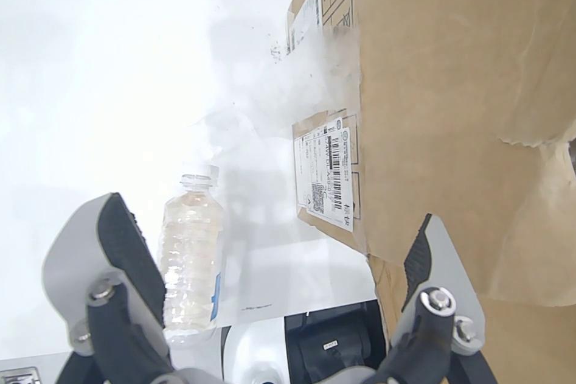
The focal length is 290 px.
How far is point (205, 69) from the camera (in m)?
0.305
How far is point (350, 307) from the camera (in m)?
0.806
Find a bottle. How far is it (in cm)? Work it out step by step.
Location: (190, 266)
Edge pixels: (160, 255), (220, 258)
Size in the image = √((220 − 160)² + (258 − 255)²) = 60 px
True size ≈ 6.1 cm
Depth = focal length × true size ÷ size in the image = 290 × 6.1 ÷ 60 = 29.5 cm
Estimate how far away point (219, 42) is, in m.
0.304
